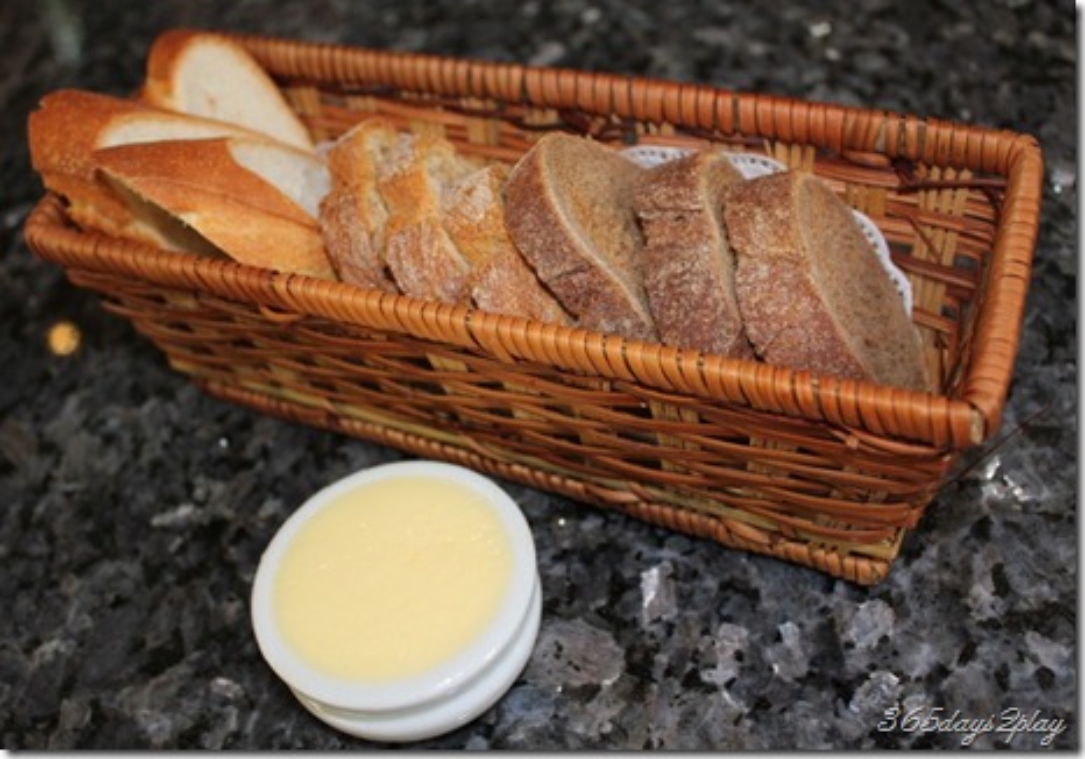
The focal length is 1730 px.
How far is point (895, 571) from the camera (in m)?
0.482
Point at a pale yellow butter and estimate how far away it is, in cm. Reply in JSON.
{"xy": [392, 578], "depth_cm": 46.0}
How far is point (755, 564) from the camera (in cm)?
49.1
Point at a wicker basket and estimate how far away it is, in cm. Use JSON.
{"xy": [606, 385], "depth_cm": 45.3}
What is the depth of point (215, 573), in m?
0.511
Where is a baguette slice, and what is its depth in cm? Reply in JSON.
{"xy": [231, 196], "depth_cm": 51.0}
